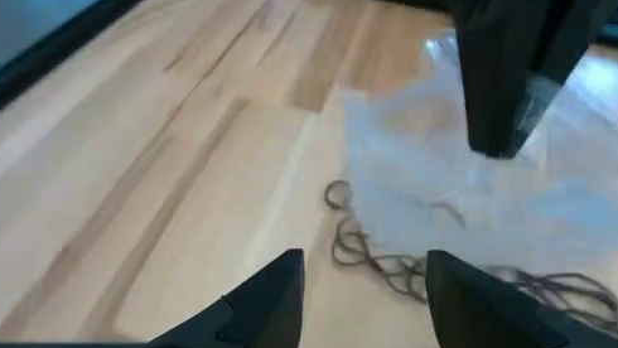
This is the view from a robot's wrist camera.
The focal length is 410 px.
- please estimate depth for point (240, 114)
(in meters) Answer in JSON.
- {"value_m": 0.396}
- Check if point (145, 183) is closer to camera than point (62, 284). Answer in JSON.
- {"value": false}
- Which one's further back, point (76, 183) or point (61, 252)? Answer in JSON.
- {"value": "point (76, 183)"}
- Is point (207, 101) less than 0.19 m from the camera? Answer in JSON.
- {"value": false}
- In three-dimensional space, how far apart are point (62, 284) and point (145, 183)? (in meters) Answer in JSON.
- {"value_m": 0.095}
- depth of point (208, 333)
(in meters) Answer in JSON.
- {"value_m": 0.061}
